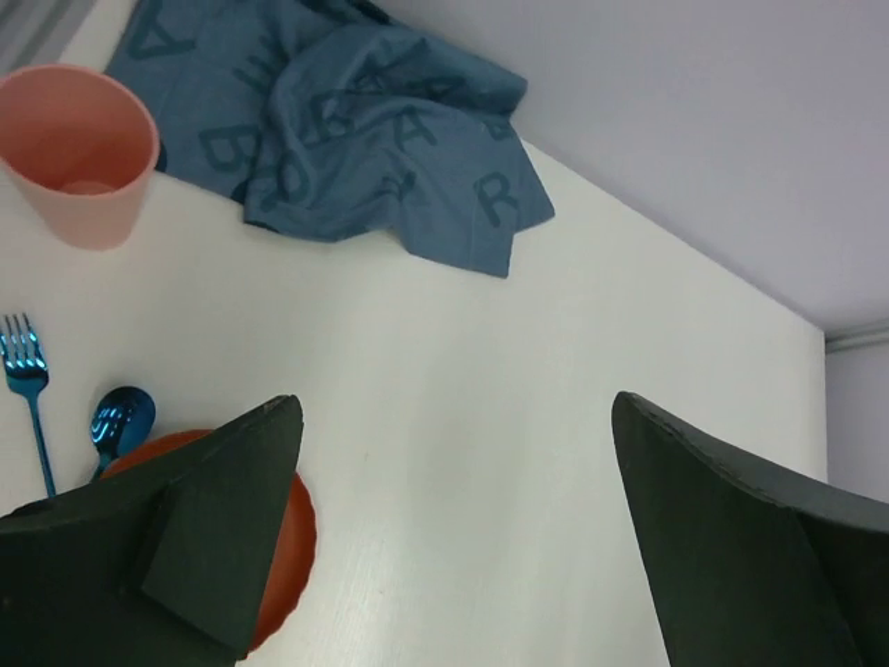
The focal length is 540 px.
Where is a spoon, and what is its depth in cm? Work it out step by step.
Position in the image: (121, 424)
Edge pixels: (97, 406), (131, 450)
Span in the image = sqrt((131 - 97)^2 + (450 - 406)^2) = 56 px
Physical span: about 4.0 cm
Distance from the camera = focal length * physical span / span in the image = 540 * 4.0 / 56 = 38.6 cm
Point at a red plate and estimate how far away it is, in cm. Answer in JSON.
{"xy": [295, 552], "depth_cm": 44.4}
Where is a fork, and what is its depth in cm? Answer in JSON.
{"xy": [25, 368], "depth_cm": 38.5}
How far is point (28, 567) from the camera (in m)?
0.06
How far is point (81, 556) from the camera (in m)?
0.06
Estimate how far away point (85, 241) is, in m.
0.40
